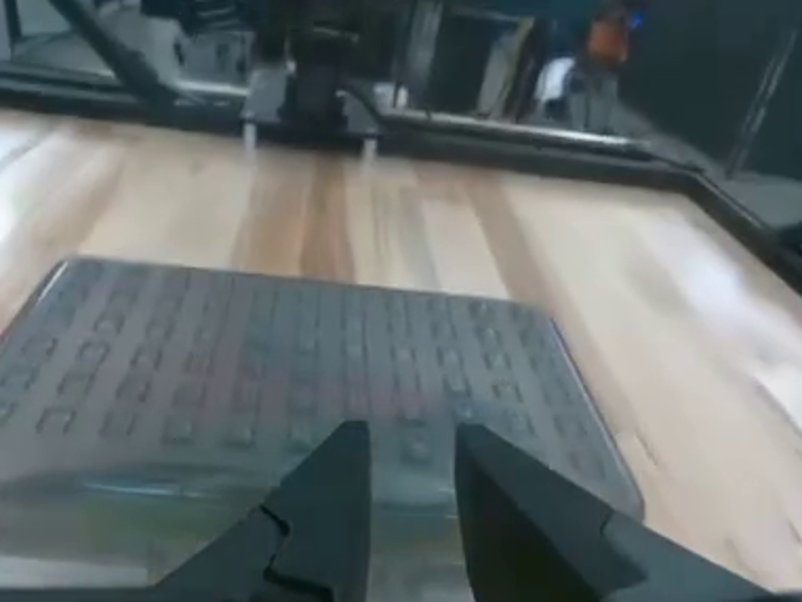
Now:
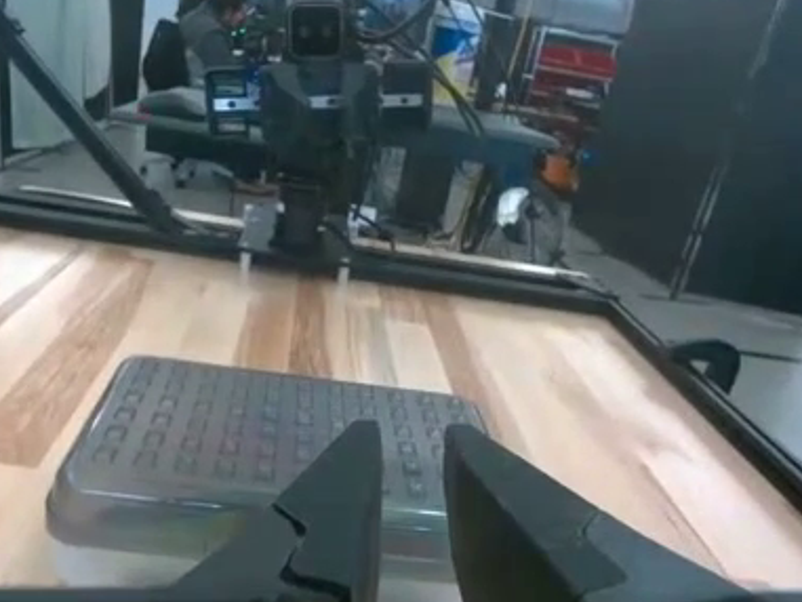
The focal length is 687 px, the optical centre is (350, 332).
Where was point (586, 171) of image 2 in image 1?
[636, 40]
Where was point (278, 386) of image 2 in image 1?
[273, 296]
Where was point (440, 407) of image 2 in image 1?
[503, 318]
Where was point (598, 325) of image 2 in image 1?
[681, 204]
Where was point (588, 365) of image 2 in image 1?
[675, 255]
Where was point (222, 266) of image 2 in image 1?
[222, 142]
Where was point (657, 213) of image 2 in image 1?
[717, 83]
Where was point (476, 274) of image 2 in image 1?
[530, 145]
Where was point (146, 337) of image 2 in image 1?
[120, 231]
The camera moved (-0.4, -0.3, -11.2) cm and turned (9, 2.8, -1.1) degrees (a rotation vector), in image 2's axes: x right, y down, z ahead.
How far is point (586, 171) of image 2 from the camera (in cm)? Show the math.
Match in image 1: (636, 40)
Lens distortion: small
Corrected for the turn = (636, 40) rotated by (-9, -2.8, 1.1) degrees = (588, 169)
Shift in x = 588 - 586 = 2 px, too small to triangulate
Estimated depth: about 462.6 cm
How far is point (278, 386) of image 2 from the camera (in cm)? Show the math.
Match in image 1: (273, 296)
Lens distortion: small
Corrected for the turn = (273, 296) rotated by (-9, -2.8, 1.1) degrees = (238, 403)
Shift in x = 238 - 278 = -40 px
Pixels from centre = 238 - 350 = -112 px
Depth = (focal length * move right - pixels from centre * move ahead) / shift = (687 * (-0.4) - (-112) * (-11.2)) / (-40) = (-274.8 - 1254.4) / (-40) = -1529.2 / (-40) = 38.2 cm
